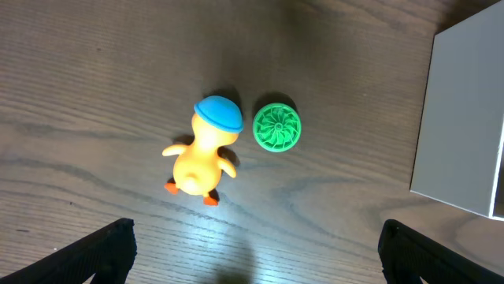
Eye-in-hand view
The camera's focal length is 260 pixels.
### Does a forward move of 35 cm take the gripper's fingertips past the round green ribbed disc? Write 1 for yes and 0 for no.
1

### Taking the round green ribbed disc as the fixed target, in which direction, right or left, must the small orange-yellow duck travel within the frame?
right

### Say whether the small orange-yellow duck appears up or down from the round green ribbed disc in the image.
down

